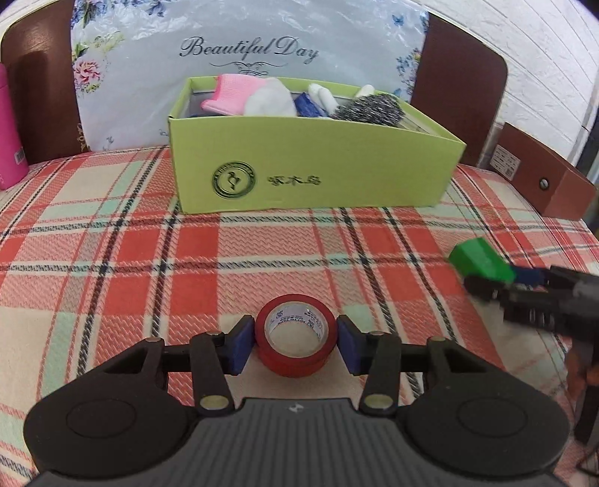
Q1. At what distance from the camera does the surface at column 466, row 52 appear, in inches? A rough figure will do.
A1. Roughly 11 inches.

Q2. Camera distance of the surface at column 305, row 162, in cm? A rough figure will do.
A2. Somewhere near 21 centimetres.

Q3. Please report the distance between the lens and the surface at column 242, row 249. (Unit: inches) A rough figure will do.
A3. 8 inches from the camera.

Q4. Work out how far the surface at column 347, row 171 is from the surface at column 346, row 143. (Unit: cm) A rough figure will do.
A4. Roughly 3 centimetres.

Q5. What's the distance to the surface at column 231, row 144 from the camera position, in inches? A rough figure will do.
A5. Depth: 7 inches.

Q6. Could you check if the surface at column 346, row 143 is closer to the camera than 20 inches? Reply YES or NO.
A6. YES

